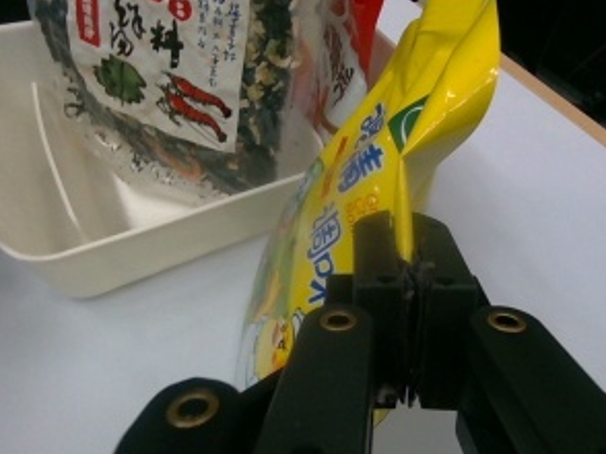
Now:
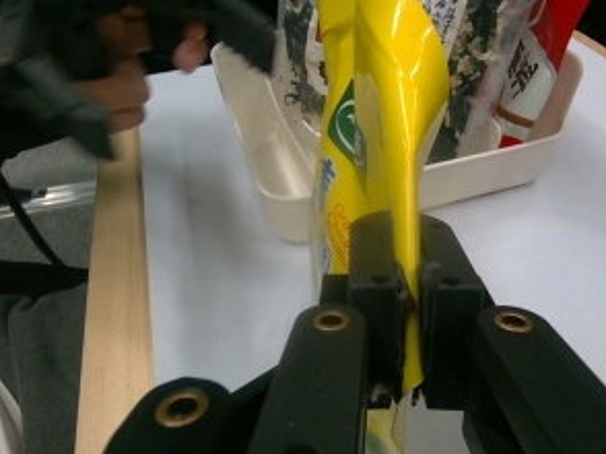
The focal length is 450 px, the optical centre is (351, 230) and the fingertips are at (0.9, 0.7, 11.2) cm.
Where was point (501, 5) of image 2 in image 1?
[293, 1]
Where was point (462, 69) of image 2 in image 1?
[261, 78]
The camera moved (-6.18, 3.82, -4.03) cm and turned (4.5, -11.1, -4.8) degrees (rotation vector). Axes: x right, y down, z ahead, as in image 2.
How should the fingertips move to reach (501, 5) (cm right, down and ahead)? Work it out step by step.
Match in image 1: (293, 1)
Lens distortion: small
Without the rotation = (293, 1) rotated by (-4.5, 11.1, 4.8) degrees = (398, 44)
Shift in x = 398 - 501 = -103 px
Pixels from centre = 398 - 351 = 47 px
Depth = (focal length * move right - pixels from centre * move ahead) / shift = (450 * (-6.18) - 47 * (-4.03)) / (-103) = (-2781 - (-189.41)) / (-103) = -2591.59 / (-103) = 25.2 cm
Right of the camera ≈ 8.5 cm
Down from the camera ≈ -12.8 cm
From the fingertips = (right, down, depth) - fingertips = (8.5, -12.8, 25.2) - (0.9, 0.7, 11.2) = (7.6, -13.5, 14.0) cm
Between the fingers? no
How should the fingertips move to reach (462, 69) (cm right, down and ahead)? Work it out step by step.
Match in image 1: (261, 78)
Lens distortion: small
Without the rotation = (261, 78) rotated by (-4.5, 11.1, 4.8) degrees = (361, 116)
Shift in x = 361 - 462 = -101 px
Pixels from centre = 361 - 351 = 10 px
Depth = (focal length * move right - pixels from centre * move ahead) / shift = (450 * (-6.18) - 10 * (-4.03)) / (-101) = (-2781 - (-40.3)) / (-101) = -2740.7 / (-101) = 27.1 cm
Right of the camera = (x - centre x) * depth / focal length = (462 - 351) * 27.1 / 450 = 6.7 cm
Down from the camera = (y - centre y) * depth / focal length = (69 - 230) * 27.1 / 450 = -9.7 cm
From the fingertips = (right, down, depth) - fingertips = (6.7, -9.7, 27.1) - (0.9, 0.7, 11.2) = (5.8, -10.4, 15.9) cm
Between the fingers? no
